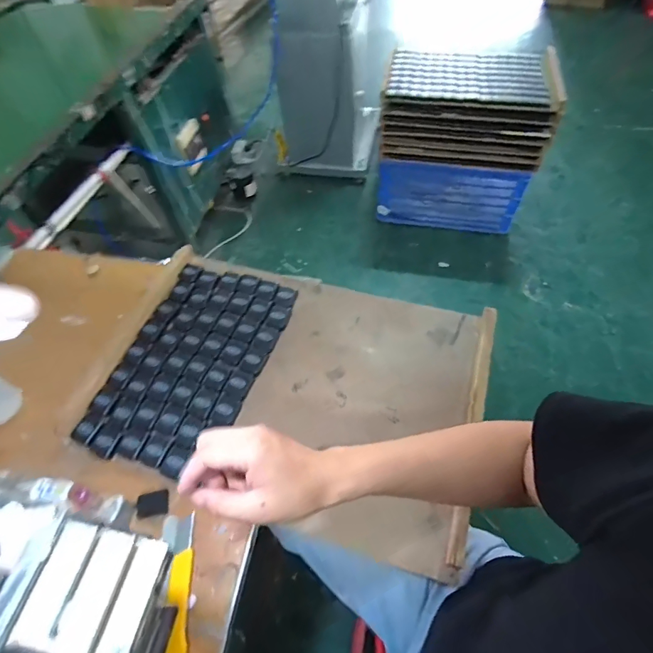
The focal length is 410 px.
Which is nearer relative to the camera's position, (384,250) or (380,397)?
(380,397)

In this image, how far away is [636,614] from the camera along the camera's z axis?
0.20 m

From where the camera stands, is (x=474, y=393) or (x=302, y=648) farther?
(x=302, y=648)

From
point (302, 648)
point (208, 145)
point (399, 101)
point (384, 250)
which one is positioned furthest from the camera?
point (384, 250)

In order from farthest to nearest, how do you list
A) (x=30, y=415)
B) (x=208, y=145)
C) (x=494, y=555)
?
(x=208, y=145), (x=30, y=415), (x=494, y=555)

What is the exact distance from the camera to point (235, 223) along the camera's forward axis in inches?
71.69

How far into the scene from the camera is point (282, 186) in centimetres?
206.3

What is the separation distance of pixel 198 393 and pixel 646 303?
164.0cm

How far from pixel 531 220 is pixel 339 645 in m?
1.74

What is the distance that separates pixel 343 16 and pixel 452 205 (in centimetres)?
80.3

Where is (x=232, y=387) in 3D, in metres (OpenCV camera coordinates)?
(-0.146, 0.095, 0.644)

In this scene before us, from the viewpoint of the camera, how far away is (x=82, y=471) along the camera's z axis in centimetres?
59.9

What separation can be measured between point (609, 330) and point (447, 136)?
0.92m

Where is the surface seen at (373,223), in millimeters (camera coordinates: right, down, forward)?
(205, -445, 1755)

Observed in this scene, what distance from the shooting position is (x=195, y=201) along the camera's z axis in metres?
1.61

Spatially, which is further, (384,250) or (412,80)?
(384,250)

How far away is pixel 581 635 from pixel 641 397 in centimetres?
137.1

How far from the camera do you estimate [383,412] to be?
61.5 cm

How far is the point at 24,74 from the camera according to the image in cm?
203.2

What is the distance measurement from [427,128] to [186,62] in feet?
2.83

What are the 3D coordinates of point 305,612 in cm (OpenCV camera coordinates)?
(-5.2, 72.2, 104.3)

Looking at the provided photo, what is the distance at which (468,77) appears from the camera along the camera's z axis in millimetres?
1335

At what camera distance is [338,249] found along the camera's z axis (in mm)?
1673
